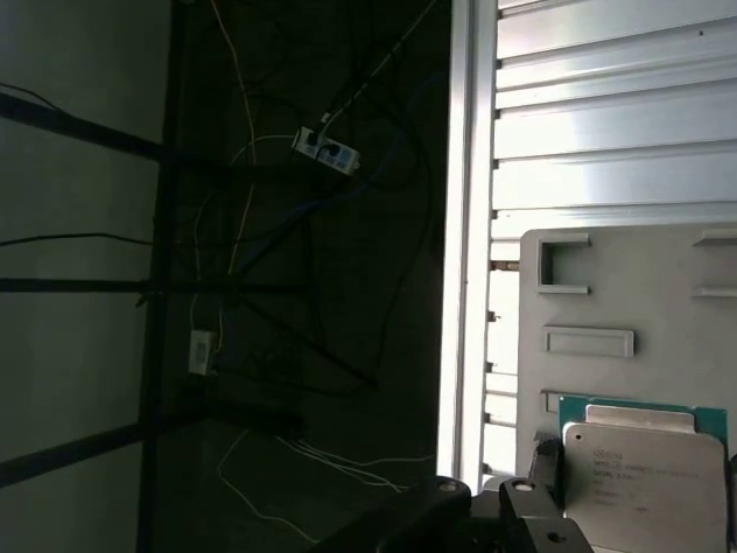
Query: how far away is the surface at (413, 370) from the camera in this shot
I need it in m. Digits only.
Result: 1.1
Query: Which of the two, the surface at (278, 123) or the surface at (716, 121), is further from the camera?
Result: surface at (278, 123)
Query: What distance separates the surface at (299, 104) from the camera in m? Digits only.
Result: 1.3
Query: Quick check: how far is the surface at (299, 104) from the surface at (716, 121) in m? Digits only.
Result: 1.2
Query: How far away from the viewer does the surface at (105, 203) sit in m? Digits only.
Result: 1.4
Query: Determine whether the surface at (297, 102) is located at a distance greater than 3.1 meters from the camera.
Result: no
Query: Tell me how far it is between the surface at (413, 370) and the surface at (297, 102). I need it in m. Digits only.
Result: 0.8
